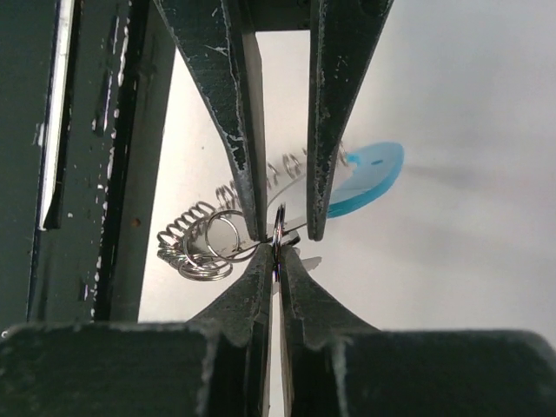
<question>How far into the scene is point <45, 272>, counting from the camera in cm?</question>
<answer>34.3 cm.</answer>
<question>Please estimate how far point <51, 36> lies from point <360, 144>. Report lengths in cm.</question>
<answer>27.6 cm.</answer>
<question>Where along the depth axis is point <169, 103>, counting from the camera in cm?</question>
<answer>31.9 cm.</answer>
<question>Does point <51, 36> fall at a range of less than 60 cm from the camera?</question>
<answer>Yes.</answer>
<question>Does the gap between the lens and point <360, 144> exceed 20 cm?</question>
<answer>Yes.</answer>
